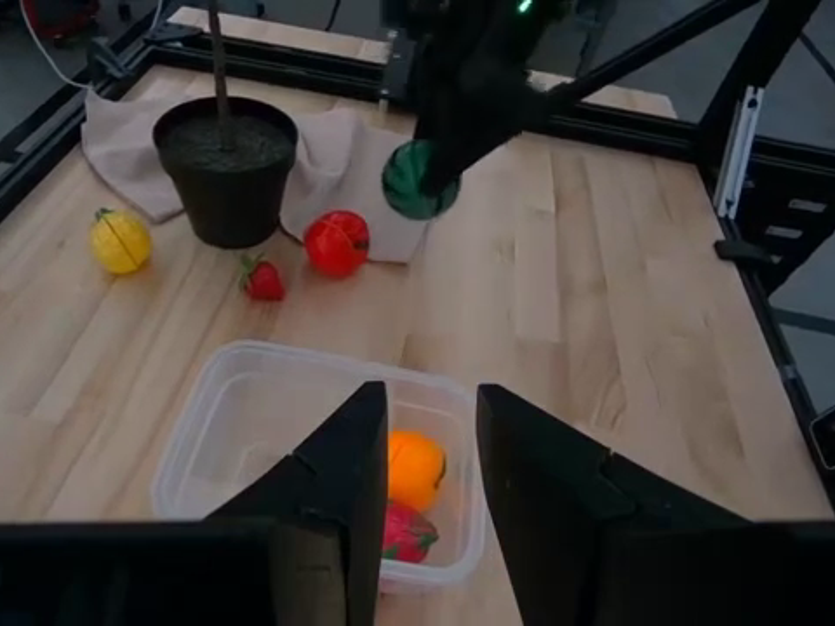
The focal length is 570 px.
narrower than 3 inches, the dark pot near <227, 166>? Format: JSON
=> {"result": false}
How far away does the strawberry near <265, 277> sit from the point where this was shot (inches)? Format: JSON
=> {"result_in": 18.8}
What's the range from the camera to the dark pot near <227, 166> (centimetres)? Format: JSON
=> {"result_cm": 46.8}
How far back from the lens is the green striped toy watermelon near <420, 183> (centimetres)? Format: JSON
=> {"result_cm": 42.1}
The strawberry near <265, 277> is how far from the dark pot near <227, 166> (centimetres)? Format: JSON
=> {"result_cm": 9.7}
